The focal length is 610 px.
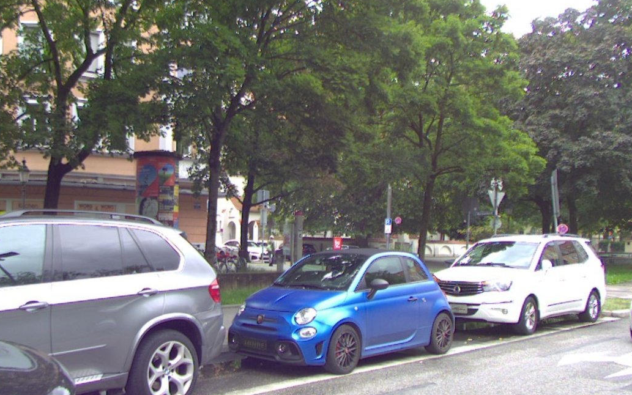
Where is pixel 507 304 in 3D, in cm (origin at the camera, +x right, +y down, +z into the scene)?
(327, 181, 1115)

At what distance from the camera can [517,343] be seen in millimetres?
10010

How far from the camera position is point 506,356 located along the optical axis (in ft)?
28.6

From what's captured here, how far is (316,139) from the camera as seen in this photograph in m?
16.1

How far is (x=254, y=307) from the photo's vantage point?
301 inches

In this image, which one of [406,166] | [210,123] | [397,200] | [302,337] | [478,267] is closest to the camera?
[302,337]

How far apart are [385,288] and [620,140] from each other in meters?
26.1

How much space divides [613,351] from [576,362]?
138 centimetres

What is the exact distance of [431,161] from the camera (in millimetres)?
23824

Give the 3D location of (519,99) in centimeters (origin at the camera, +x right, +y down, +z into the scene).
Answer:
(1016, -474, 3357)

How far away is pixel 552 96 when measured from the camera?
3324cm

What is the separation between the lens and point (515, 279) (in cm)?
1127

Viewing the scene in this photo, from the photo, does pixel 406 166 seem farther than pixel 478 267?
Yes

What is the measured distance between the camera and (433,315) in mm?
8844

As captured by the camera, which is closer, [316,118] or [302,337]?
[302,337]

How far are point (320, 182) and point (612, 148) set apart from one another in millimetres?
14034

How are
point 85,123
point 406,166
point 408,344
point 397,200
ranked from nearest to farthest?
point 408,344, point 85,123, point 406,166, point 397,200

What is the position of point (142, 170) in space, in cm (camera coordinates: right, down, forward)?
(-542, -84, 1843)

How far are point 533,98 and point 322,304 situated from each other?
95.8ft

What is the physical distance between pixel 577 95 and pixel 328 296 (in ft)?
92.2

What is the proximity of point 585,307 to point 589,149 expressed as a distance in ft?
63.5

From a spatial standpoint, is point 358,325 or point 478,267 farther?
point 478,267

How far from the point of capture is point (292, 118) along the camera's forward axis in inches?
610
